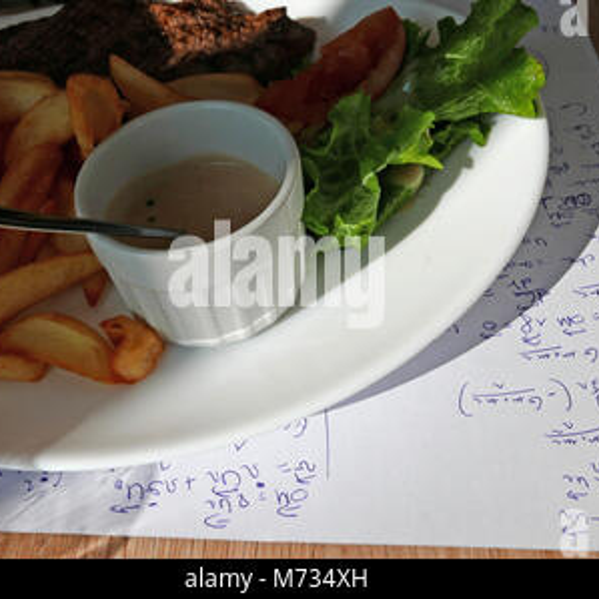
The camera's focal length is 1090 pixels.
**Question:** What does the white ceramic ramekin at (167,267) measure across (centimeters)?
**Answer:** 6.8

**Question:** Tell me if the red tomato wedge is wider than 1.1 centimeters.
**Answer:** yes

**Question:** Determine the length of the creamy sauce. Give it in centimeters.
**Answer:** 5.7

**Question:** Of the two, the metal spoon and the red tomato wedge, which one is farther back?
**Answer:** red tomato wedge

